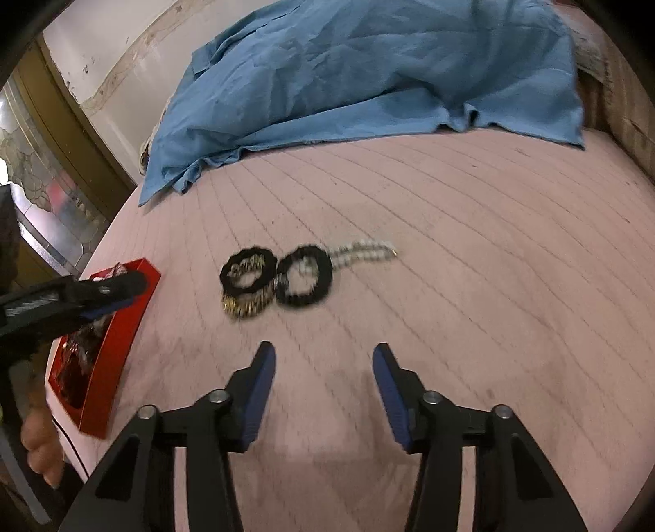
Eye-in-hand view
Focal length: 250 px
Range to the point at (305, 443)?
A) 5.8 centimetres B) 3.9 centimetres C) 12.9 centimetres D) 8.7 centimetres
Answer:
C
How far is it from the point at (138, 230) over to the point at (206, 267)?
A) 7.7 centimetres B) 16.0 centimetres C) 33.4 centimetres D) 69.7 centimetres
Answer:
C
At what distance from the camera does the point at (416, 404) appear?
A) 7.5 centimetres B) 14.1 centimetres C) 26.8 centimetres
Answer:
A
